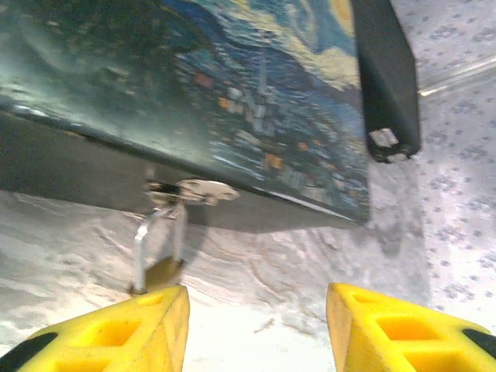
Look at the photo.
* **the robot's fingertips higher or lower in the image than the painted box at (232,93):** lower
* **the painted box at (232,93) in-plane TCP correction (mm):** left: 9; up: 55
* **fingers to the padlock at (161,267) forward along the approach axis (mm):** 45
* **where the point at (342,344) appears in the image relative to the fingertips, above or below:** below
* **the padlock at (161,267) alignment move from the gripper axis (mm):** left: 45; down: 26
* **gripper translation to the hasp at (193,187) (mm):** left: 21; up: 29; forward: 20
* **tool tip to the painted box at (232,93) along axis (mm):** 43
